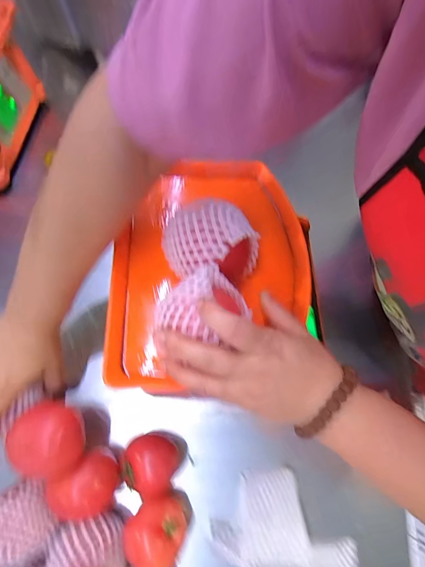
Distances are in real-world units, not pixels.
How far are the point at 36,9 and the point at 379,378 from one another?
1.22 m

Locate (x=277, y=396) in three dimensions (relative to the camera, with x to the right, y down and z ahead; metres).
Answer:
(0.052, 0.092, 0.223)

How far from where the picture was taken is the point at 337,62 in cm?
20.6

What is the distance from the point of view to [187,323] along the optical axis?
233 millimetres

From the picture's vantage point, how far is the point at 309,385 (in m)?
0.22

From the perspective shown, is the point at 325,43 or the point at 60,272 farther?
the point at 60,272

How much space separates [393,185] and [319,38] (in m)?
0.11

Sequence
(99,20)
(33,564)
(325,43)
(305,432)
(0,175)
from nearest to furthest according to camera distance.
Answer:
(325,43) < (305,432) < (33,564) < (0,175) < (99,20)

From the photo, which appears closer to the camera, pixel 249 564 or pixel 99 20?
pixel 249 564

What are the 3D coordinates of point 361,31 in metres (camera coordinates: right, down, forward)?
(0.088, -0.147, 0.193)

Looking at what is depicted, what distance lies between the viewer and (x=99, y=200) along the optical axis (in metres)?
0.27

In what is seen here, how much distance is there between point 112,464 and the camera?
0.33 metres

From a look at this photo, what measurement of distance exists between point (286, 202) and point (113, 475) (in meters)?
0.39

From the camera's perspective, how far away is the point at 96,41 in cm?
68.9

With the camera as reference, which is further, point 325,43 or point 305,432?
point 305,432

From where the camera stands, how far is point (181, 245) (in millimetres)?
283

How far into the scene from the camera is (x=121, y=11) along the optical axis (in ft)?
2.08

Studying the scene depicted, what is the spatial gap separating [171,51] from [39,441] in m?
0.35

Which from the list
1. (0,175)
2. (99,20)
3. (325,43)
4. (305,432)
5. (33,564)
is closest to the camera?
(325,43)

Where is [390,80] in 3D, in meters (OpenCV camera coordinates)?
(0.106, -0.118, 0.190)

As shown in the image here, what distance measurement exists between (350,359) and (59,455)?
67.0cm

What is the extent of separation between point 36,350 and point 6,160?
1.277 feet

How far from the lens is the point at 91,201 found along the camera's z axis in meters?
0.27
